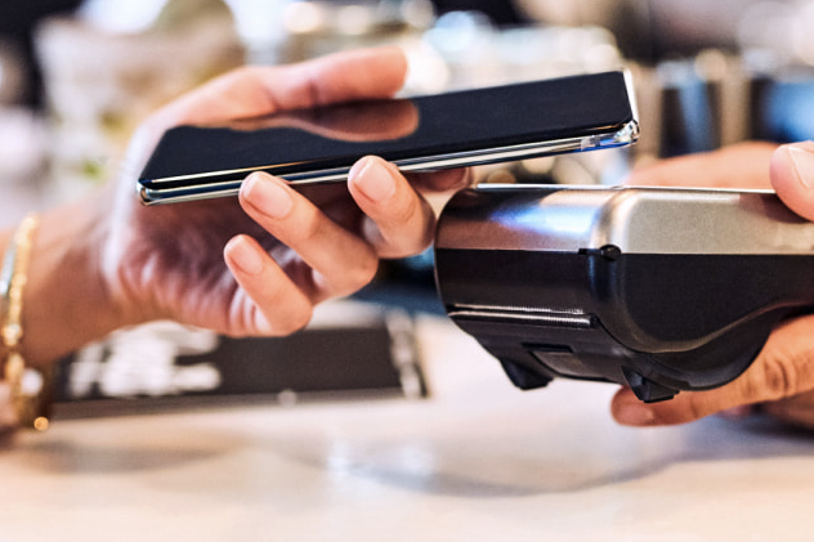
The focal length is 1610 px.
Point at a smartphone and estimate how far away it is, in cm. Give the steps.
Pixel: (393, 135)
Endpoints: (146, 165), (630, 106)
Size in pixels = sqrt((630 - 146)**2 + (165 - 106)**2) = 488 px
Real size ~ 13.1 cm
Depth = focal length * real size / size in pixels = 1610 * 13.1 / 488 = 43.2 cm
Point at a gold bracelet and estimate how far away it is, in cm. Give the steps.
Pixel: (16, 334)
Endpoints: (21, 220), (30, 429)
Size in pixels = sqrt((30 - 21)**2 + (429 - 220)**2) = 209 px
Real size ~ 6.8 cm
Depth = focal length * real size / size in pixels = 1610 * 6.8 / 209 = 52.4 cm
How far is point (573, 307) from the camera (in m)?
0.405
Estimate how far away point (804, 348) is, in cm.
45.5
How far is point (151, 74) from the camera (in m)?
0.773
